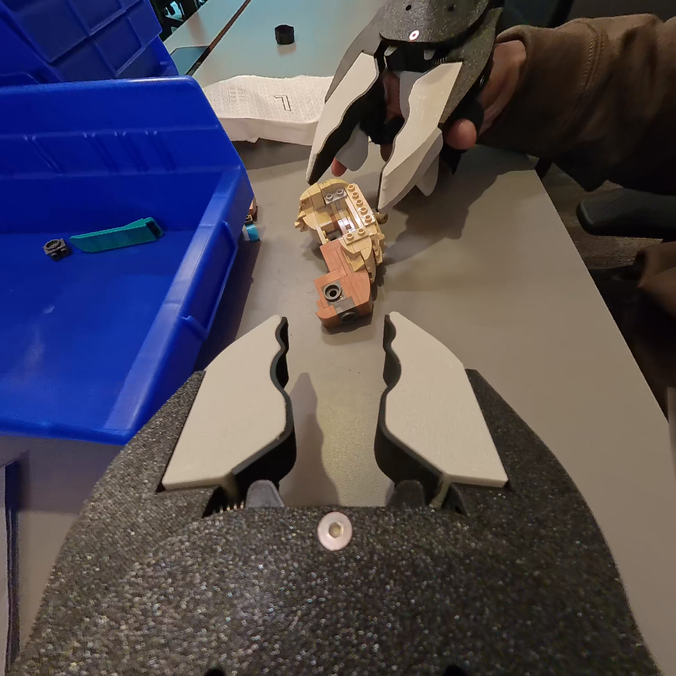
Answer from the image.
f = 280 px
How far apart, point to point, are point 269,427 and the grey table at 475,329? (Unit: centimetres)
They're about 16.1 centimetres apart.
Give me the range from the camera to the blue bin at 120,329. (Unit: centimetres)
The blue bin at 120,329 sits about 20.6 centimetres away.
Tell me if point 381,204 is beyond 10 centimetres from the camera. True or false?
true
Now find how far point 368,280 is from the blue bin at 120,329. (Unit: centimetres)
Straight line: 18.1 centimetres.
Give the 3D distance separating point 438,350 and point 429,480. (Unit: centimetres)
Somewhere around 4.8 centimetres.
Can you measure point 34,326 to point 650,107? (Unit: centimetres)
51.2 centimetres
